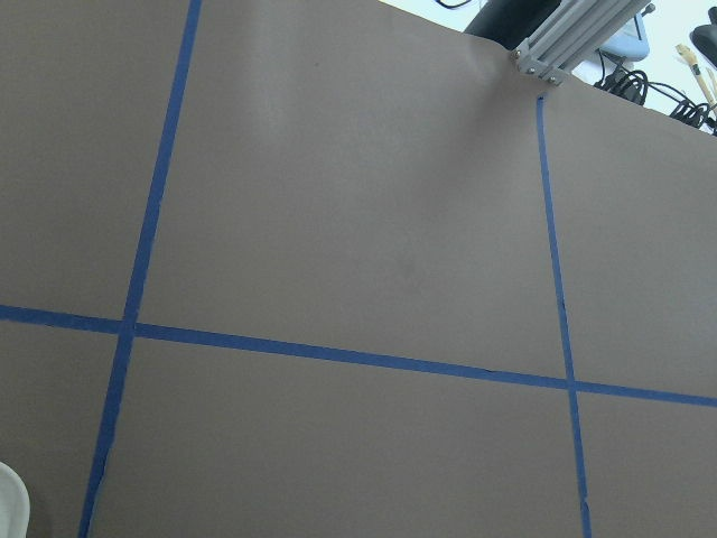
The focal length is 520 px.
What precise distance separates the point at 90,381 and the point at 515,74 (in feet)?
1.83

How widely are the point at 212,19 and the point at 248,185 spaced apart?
17.0 cm

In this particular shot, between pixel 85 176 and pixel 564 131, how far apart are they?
1.718 feet

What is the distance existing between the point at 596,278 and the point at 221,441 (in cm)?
42.7

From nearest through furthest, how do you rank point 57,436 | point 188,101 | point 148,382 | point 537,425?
point 57,436 < point 148,382 < point 188,101 < point 537,425

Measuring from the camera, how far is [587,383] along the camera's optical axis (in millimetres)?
516

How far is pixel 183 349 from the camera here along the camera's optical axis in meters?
0.38

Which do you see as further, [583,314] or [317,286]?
[583,314]

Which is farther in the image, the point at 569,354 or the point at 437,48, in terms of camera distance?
the point at 437,48

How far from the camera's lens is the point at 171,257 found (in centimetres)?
39.4

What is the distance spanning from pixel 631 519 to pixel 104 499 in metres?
0.45

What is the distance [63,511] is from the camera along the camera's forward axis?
0.32 m

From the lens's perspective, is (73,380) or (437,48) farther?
(437,48)

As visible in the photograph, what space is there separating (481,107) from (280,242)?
301mm

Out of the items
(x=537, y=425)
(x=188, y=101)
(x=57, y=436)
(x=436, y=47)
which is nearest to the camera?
(x=57, y=436)

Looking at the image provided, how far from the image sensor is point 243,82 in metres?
0.47

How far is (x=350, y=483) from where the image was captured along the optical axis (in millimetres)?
392

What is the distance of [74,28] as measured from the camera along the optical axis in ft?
1.39

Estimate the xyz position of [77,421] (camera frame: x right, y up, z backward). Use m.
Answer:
(-0.181, -0.097, -0.335)

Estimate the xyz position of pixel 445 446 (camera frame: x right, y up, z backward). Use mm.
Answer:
(72, -145, -433)

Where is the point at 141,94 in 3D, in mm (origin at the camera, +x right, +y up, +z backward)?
(-179, 146, -428)

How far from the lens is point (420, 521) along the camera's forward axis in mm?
403

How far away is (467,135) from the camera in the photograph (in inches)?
22.21
